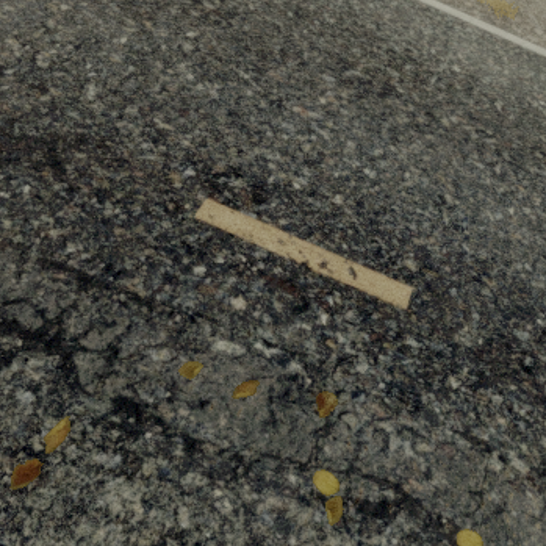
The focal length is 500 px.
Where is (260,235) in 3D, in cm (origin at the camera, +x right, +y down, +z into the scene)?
(-7, -25, 331)

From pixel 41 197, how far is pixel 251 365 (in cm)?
166

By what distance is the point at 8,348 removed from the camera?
9.29 ft

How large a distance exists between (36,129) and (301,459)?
2.69 m

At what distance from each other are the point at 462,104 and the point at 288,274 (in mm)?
2455

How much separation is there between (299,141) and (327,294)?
128 centimetres

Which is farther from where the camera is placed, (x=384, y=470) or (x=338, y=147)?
(x=338, y=147)

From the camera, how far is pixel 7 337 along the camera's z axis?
2.85 metres

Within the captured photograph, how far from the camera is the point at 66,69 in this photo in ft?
12.3

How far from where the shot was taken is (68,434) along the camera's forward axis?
268 centimetres

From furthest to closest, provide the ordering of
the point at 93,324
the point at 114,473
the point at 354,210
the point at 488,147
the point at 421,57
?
the point at 421,57
the point at 488,147
the point at 354,210
the point at 93,324
the point at 114,473

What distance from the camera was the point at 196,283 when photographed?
311 cm

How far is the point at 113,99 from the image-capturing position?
369 centimetres

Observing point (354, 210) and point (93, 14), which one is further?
point (93, 14)

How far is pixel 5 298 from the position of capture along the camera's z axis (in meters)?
2.95

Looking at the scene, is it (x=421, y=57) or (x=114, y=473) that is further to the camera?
(x=421, y=57)

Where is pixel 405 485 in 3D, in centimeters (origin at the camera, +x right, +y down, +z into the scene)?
(73, 115, 272)

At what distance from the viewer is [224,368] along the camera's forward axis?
290 cm

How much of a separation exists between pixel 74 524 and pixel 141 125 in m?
2.45

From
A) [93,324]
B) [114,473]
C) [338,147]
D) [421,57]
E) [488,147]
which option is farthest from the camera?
[421,57]

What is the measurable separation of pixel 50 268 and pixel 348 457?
78.3 inches

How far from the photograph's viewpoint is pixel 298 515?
261 centimetres

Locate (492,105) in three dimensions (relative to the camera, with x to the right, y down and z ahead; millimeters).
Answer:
(2024, -1545, 4324)
